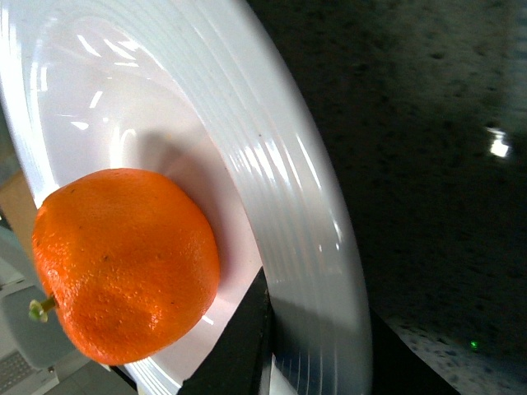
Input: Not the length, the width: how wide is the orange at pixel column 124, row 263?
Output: Roughly 6.6 cm
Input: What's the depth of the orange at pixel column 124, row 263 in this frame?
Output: Roughly 10.5 cm
